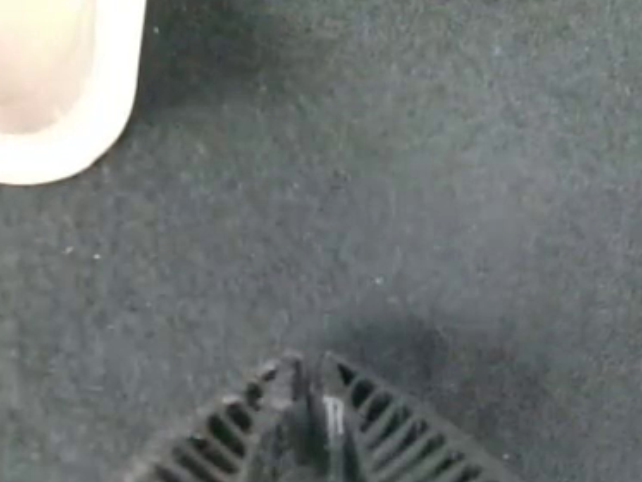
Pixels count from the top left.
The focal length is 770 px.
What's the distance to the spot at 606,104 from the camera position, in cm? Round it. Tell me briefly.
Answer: Roughly 16 cm from the viewpoint.
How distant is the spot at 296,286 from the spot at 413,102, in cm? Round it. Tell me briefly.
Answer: roughly 4 cm
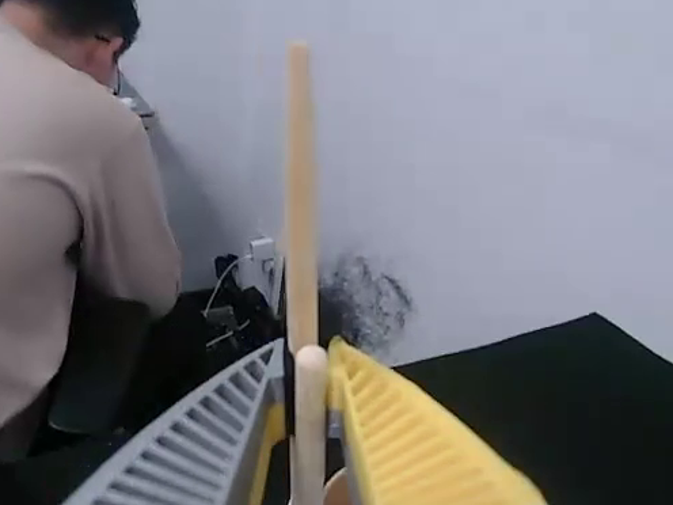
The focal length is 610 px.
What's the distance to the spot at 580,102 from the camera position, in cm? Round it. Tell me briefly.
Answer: Roughly 71 cm from the viewpoint.
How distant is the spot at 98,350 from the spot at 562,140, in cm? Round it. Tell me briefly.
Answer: roughly 59 cm
